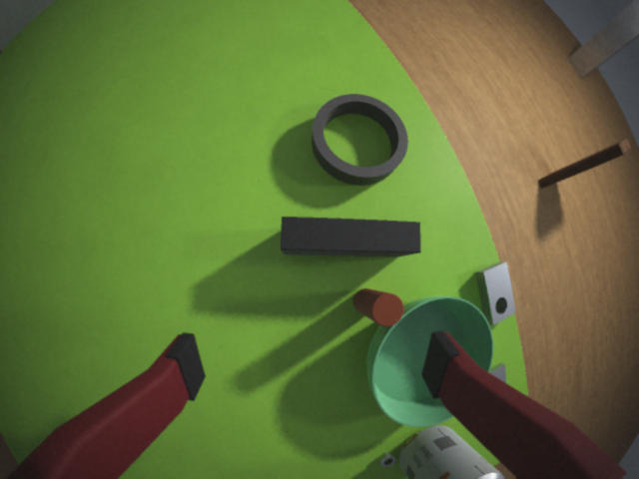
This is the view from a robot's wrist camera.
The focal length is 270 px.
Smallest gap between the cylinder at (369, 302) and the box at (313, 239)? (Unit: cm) 3.0 cm.
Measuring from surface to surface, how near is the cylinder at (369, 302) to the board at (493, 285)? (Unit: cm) 11.8 cm.
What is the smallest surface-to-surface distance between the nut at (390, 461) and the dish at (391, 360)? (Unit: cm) 6.8 cm.
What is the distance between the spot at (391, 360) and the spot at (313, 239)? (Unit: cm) 14.4 cm.
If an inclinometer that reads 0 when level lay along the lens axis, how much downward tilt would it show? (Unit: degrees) 81 deg.
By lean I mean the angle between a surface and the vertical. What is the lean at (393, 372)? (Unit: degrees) 90 deg.
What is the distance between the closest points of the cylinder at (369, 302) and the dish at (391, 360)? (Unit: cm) 0.7 cm.
